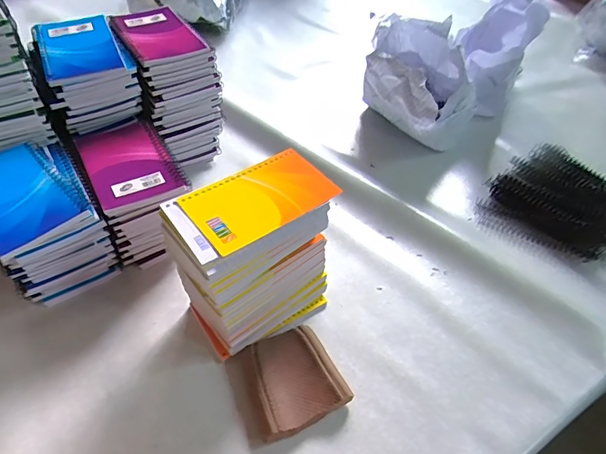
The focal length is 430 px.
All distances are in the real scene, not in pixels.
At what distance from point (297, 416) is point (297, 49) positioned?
28.26 inches

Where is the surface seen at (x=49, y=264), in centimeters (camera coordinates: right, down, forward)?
(-25.1, 3.7, 42.1)

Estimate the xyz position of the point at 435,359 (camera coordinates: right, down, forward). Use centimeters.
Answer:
(13.7, 13.7, 44.0)

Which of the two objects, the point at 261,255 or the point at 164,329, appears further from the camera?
the point at 164,329

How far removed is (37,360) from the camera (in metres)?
0.414

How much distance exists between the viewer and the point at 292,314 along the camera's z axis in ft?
1.507

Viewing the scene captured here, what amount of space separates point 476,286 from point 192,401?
34.0 centimetres

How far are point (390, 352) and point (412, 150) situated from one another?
0.379m

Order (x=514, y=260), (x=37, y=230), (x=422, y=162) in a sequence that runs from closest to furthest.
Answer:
(x=37, y=230) < (x=514, y=260) < (x=422, y=162)

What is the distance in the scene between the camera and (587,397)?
42.2cm

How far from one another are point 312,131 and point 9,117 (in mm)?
476

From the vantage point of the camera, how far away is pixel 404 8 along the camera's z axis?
1055 millimetres

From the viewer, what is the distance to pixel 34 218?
15.37 inches

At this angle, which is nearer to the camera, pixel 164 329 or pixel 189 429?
pixel 189 429

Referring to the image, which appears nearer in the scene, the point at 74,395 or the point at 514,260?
the point at 74,395

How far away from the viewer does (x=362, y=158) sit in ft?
2.128

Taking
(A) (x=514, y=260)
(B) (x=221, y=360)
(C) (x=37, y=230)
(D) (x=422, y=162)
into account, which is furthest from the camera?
(D) (x=422, y=162)

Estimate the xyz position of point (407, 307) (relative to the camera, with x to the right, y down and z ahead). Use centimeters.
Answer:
(11.9, 9.1, 48.3)

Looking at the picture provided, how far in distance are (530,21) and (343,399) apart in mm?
625

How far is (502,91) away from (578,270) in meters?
0.329

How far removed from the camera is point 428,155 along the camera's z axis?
27.32 inches

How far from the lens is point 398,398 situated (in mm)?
411

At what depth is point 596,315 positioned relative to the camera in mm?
482
